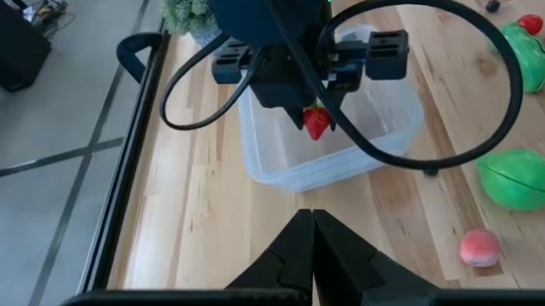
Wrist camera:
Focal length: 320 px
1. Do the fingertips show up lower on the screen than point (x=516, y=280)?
No.
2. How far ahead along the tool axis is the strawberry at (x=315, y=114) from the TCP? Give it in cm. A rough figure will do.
21cm.
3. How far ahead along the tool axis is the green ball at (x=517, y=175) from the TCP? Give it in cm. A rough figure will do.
13cm.
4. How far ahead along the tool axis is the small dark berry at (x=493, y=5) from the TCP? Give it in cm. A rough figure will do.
33cm.
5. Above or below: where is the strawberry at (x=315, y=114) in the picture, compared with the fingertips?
The strawberry at (x=315, y=114) appears above the fingertips in the picture.
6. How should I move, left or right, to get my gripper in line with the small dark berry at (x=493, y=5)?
The answer is right.
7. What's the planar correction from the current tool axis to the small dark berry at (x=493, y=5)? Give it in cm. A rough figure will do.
You'd move 24cm to the right and 11cm up.
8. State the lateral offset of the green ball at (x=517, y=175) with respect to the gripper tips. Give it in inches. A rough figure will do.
That's 6in to the right.
